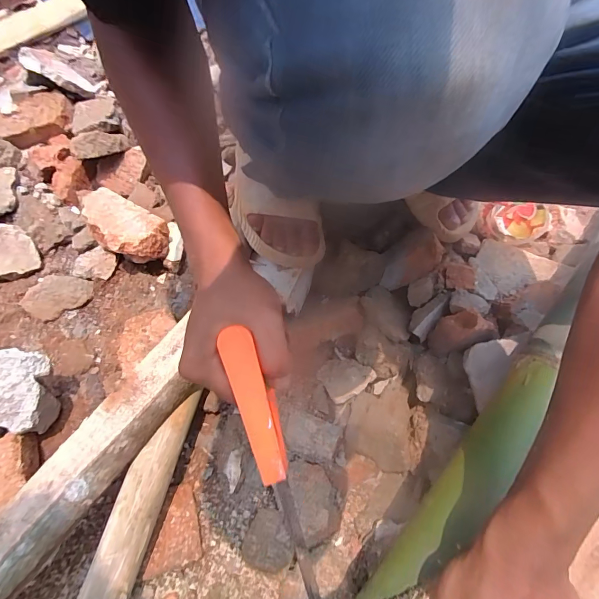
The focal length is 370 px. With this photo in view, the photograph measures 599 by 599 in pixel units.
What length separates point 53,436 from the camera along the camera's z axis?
471mm

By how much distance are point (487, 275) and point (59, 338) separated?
0.63 m

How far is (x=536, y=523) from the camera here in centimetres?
21.4

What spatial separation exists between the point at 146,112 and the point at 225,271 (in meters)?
0.14

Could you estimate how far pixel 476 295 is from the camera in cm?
55.0

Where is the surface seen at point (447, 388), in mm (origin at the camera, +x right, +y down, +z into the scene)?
(202, 120, 498)

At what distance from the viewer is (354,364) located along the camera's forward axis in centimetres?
52.1

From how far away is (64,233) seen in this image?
590mm

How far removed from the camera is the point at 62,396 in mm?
487

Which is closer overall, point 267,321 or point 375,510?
point 267,321

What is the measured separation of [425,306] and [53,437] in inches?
20.16

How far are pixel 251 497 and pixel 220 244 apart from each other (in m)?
0.32

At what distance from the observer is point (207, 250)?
0.28 metres

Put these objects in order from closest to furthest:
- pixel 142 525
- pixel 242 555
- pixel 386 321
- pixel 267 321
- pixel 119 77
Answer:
pixel 267 321 → pixel 119 77 → pixel 142 525 → pixel 242 555 → pixel 386 321

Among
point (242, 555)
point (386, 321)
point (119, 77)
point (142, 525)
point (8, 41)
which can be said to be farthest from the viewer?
point (8, 41)

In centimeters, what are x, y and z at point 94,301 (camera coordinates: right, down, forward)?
(-29.6, 0.3, 55.6)

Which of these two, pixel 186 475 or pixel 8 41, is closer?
pixel 186 475

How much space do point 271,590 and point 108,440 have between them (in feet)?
0.77

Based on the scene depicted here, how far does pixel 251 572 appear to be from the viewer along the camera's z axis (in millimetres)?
407

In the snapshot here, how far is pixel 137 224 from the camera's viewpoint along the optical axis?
0.54 metres

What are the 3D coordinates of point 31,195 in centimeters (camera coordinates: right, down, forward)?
(-42.5, -16.5, 61.7)

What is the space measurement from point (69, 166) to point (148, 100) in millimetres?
440

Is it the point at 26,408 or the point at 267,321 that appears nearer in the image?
the point at 267,321
